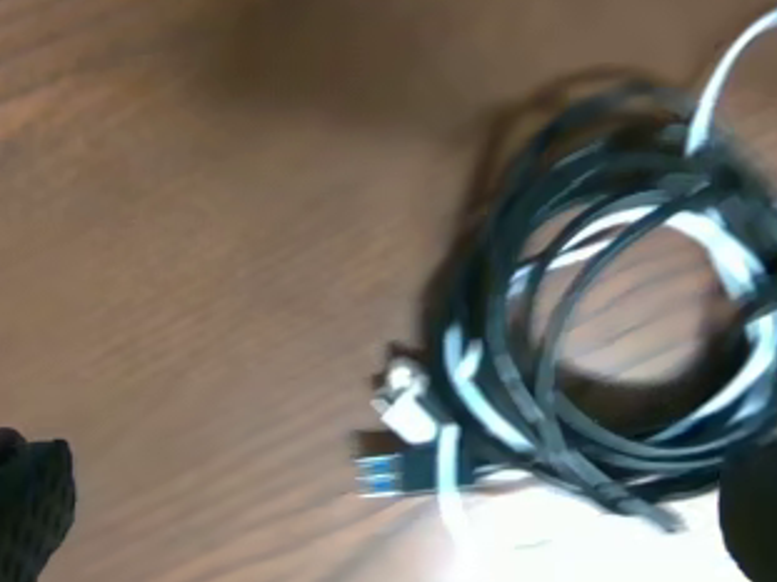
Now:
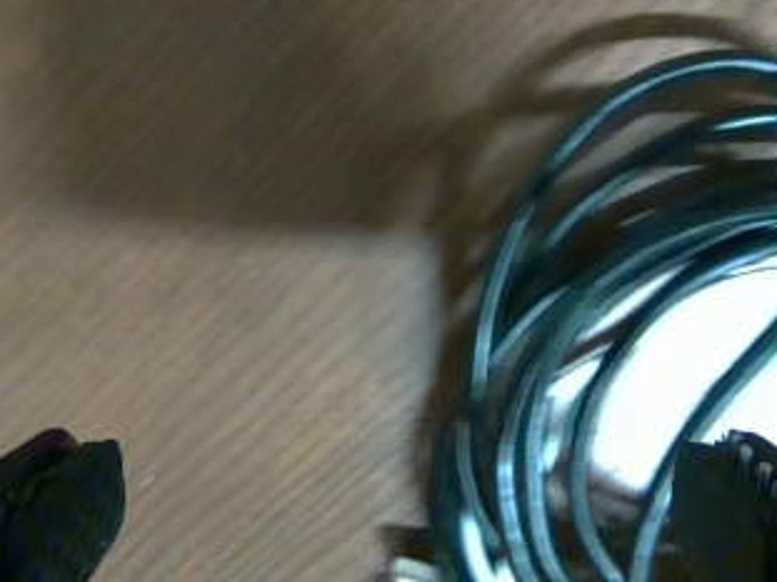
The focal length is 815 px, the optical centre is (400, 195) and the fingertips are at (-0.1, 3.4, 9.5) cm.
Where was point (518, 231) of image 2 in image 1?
[520, 173]
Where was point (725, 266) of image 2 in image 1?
[637, 196]
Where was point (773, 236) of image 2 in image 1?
[658, 182]
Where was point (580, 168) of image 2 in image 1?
[567, 141]
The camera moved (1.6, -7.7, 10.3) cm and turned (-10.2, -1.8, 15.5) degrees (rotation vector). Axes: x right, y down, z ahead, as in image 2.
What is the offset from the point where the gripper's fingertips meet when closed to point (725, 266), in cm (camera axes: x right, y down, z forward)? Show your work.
Same point in image 1: (637, 196)
Lens distortion: small
Without the rotation = (637, 196) rotated by (10.2, 1.8, -15.5) degrees = (642, -19)
Parallax in y = -19 - 266 = -285 px
Pixels from centre = -19 - 195 = -214 px
Depth = (focal length * move down - pixels from centre * move ahead) / parallax = (815 * (-7.7) - (-214) * 10.3) / (-285) = (-6275.5 - (-2204.2)) / (-285) = -4071.3 / (-285) = 14.3 cm
Right of the camera = (x - centre x) * depth / focal length = (725 - 400) * 14.3 / 815 = 5.7 cm
Down from the camera = (y - centre y) * depth / focal length = (266 - 195) * 14.3 / 815 = 1.2 cm
Offset = (right, down, depth) - fingertips = (5.7, 1.2, 14.3) - (-0.1, 3.4, 9.5) = (5.8, -2.2, 4.8) cm
Would the fingertips close on that exact spot? no
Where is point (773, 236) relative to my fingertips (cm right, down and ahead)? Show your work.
Same point in image 1: (658, 182)
Lens distortion: small
Without the rotation = (658, 182) rotated by (10.2, 1.8, -15.5) degrees = (660, -40)
Parallax in y = -40 - 236 = -276 px
Pixels from centre = -40 - 195 = -235 px
Depth = (focal length * move down - pixels from centre * move ahead) / parallax = (815 * (-7.7) - (-235) * 10.3) / (-276) = (-6275.5 - (-2420.5)) / (-276) = -3855 / (-276) = 14.0 cm
Right of the camera = (x - centre x) * depth / focal length = (773 - 400) * 14.0 / 815 = 6.4 cm
Down from the camera = (y - centre y) * depth / focal length = (236 - 195) * 14.0 / 815 = 0.7 cm
Offset = (right, down, depth) - fingertips = (6.4, 0.7, 14.0) - (-0.1, 3.4, 9.5) = (6.5, -2.7, 4.5) cm
Would the fingertips close on that exact spot? no
